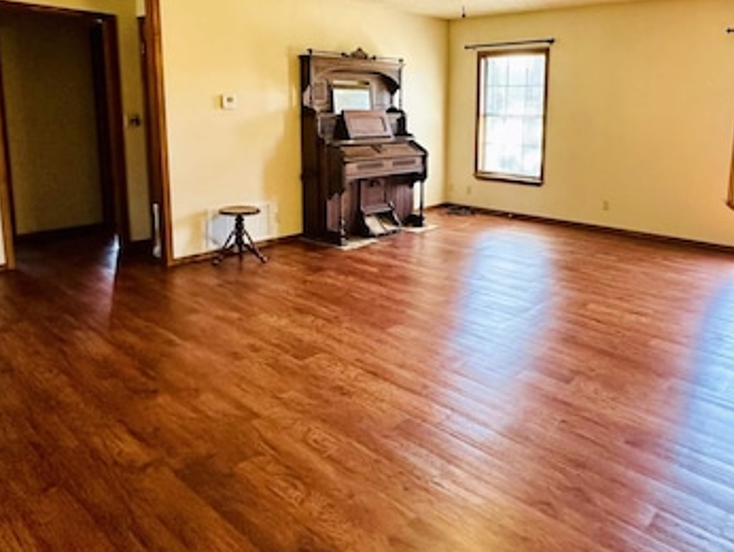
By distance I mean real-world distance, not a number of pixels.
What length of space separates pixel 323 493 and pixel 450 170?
5611 millimetres

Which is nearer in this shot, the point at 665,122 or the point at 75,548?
the point at 75,548

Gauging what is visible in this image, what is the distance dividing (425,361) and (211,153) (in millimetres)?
2900

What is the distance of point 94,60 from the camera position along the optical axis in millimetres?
5857

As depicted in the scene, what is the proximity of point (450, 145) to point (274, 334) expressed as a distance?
14.4ft

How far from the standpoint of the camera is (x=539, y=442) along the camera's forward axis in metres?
2.39

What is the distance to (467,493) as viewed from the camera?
2.14 meters

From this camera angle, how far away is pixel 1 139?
460 centimetres

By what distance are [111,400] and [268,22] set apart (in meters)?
3.55

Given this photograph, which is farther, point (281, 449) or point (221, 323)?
point (221, 323)

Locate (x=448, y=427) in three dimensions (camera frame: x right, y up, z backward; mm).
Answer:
(367, -620, -2529)

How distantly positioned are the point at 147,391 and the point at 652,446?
226 centimetres

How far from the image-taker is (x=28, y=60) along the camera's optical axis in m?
5.68

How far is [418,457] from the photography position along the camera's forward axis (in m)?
2.35

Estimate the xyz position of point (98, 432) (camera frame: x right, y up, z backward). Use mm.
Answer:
(-1080, -608, -2636)

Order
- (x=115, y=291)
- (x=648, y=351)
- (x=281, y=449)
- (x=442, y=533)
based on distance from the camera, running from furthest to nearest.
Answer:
(x=115, y=291) → (x=648, y=351) → (x=281, y=449) → (x=442, y=533)

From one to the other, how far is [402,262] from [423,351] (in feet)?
5.79

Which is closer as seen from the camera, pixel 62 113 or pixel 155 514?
pixel 155 514

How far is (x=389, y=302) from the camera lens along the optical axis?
3.99 meters

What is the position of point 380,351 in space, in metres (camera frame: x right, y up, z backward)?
(0.10, -0.39, -3.27)

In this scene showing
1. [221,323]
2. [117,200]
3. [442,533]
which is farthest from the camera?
[117,200]

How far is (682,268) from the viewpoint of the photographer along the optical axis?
14.9 feet

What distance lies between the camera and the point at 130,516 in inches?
84.4
